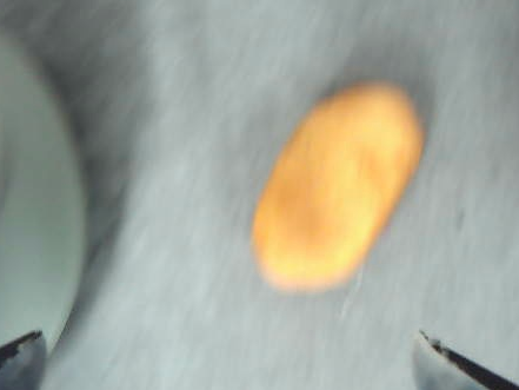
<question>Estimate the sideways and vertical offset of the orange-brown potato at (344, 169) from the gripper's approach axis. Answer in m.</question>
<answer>Right 0.042 m, up 0.023 m</answer>
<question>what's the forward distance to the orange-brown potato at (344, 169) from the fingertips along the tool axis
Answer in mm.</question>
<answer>94 mm</answer>
